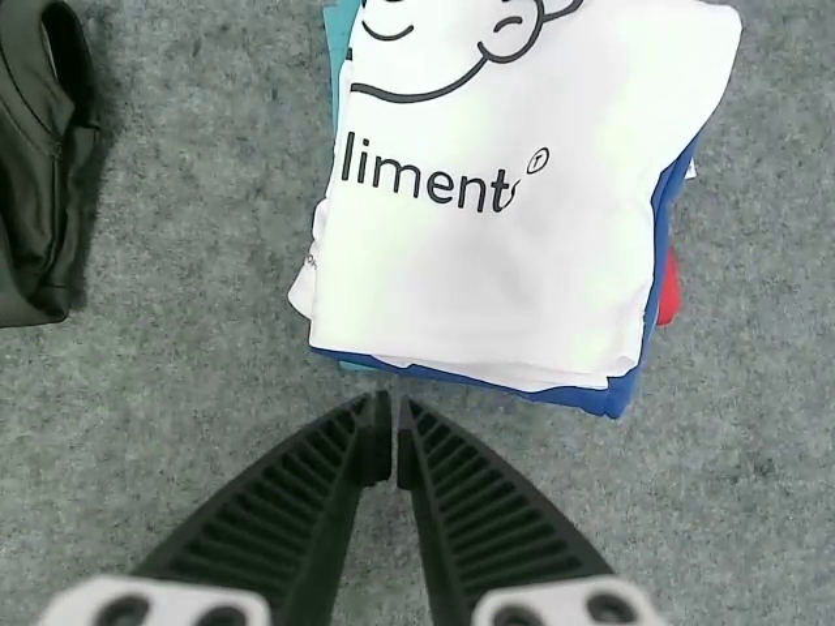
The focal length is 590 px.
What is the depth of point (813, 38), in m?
0.34
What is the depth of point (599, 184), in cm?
22.4
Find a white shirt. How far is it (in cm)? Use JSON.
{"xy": [522, 196], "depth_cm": 22.9}
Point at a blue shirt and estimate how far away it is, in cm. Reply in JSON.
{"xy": [662, 215], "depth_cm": 23.6}
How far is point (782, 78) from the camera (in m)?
0.33
